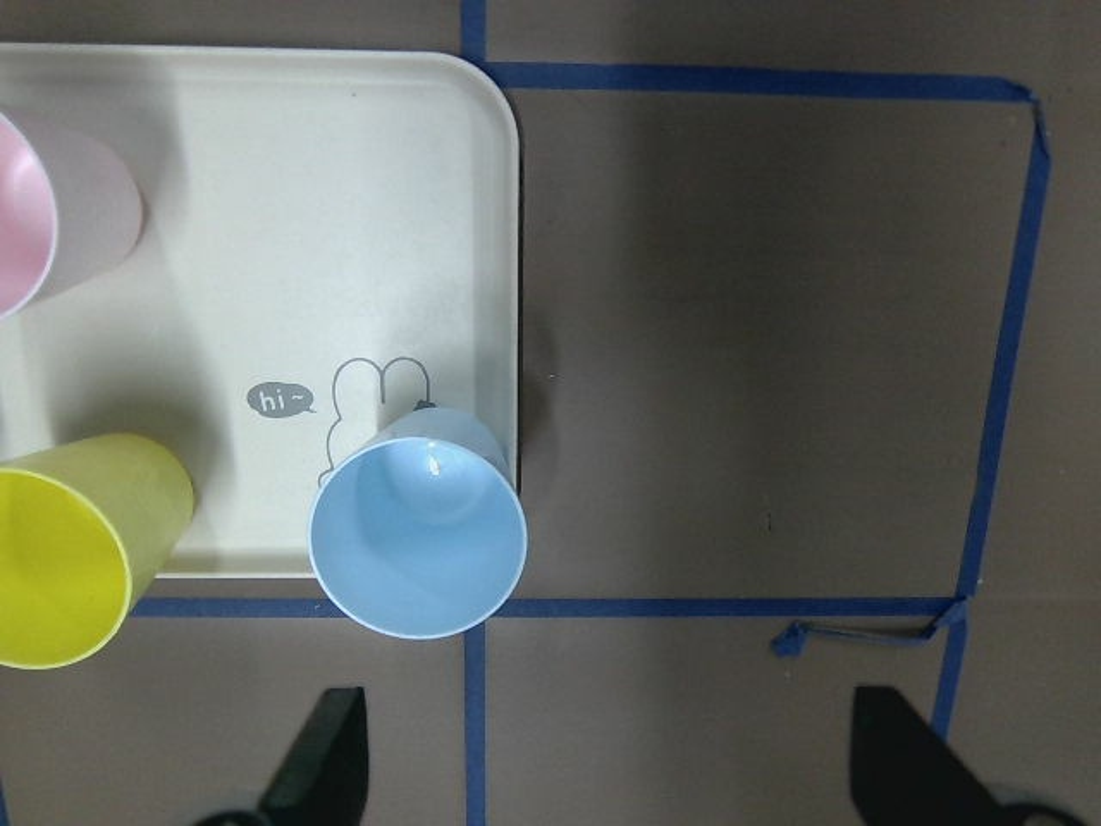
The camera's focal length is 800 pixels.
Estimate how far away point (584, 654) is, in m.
0.391
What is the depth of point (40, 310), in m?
0.334
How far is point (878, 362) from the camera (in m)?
0.358
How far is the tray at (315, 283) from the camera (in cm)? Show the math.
Real size ≈ 22.5 cm
Edge pixels: (259, 50), (259, 575)
Size in pixels = 575 − 50 = 525 px
Depth = focal length × real size / size in pixels = 800 × 22.5 / 525 = 34.3 cm
